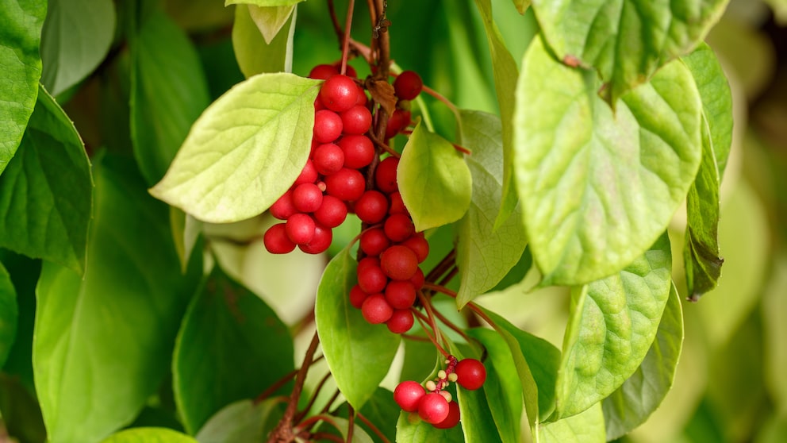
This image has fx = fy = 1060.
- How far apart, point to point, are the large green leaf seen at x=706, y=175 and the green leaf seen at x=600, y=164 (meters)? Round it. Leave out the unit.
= 0.04
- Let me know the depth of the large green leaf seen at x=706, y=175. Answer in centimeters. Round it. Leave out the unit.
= 24
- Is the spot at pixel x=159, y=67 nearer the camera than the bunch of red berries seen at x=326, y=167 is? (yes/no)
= No
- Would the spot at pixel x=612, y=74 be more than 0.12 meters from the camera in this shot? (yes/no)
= Yes
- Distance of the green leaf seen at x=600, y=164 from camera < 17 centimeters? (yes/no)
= No
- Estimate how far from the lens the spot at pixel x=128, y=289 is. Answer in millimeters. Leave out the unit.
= 328
